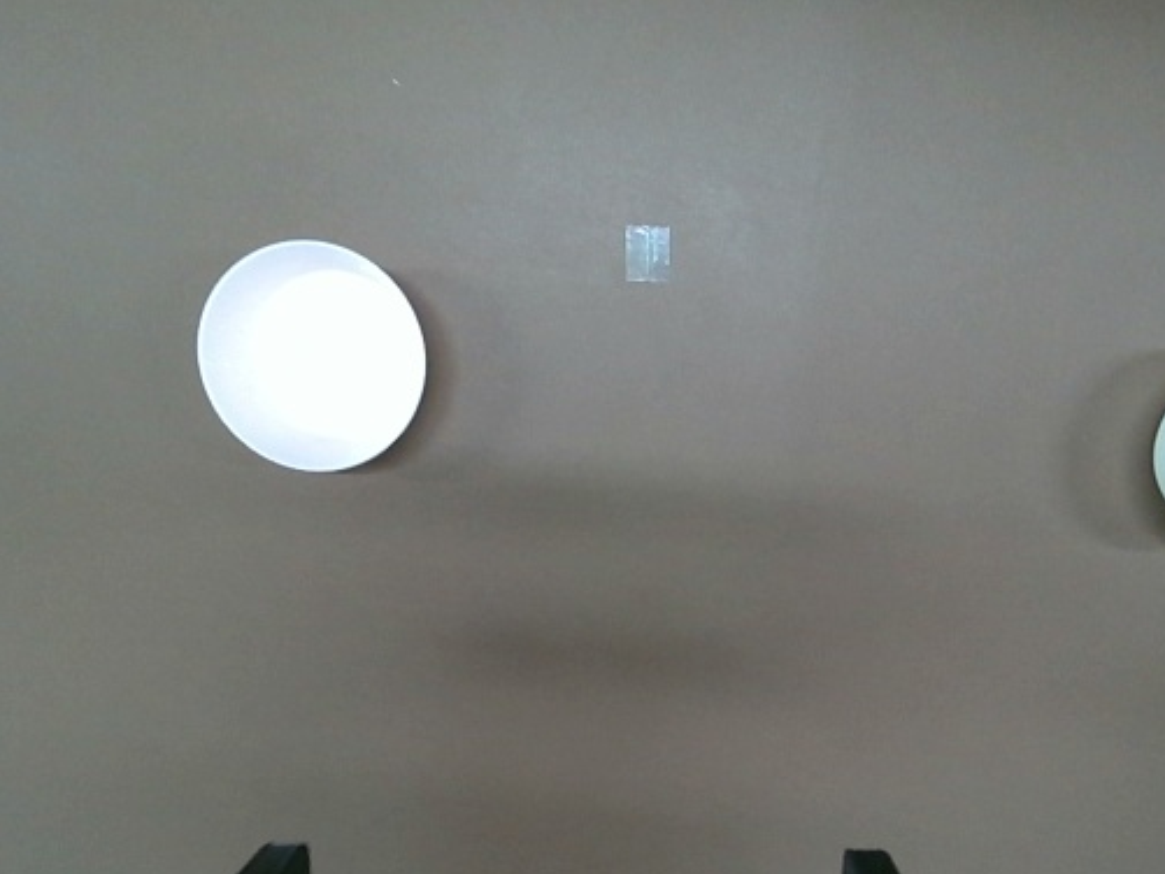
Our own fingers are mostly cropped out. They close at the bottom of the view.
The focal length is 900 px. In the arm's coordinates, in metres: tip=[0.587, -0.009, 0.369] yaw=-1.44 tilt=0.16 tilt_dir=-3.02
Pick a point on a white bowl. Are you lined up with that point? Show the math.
White bowl: at (308, 340)
Going straight down, the gripper lands at: (619, 475)
Error right in the image ~ -0.174 m
Error up in the image ~ 0.082 m
Image right, in the arm's axes = (cos(yaw), sin(yaw)) = (cos(-1.44), sin(-1.44)) = (0.130, -0.991)
Image up, in the arm's axes = (-sin(yaw), cos(yaw)) = (0.991, 0.130)
Move = error right * image right + error up * image up = -0.174 * (0.130, -0.991) + 0.082 * (0.991, 0.130) = (0.059, 0.183) m
Target = tip + move = (0.587, -0.009) + (0.059, 0.183) = (0.646, 0.174) m
Length of the move = sqrt(0.059**2 + 0.183**2) = 0.192 m
Lined up (within 0.02 m)? 0.192 >= 0.02, so no
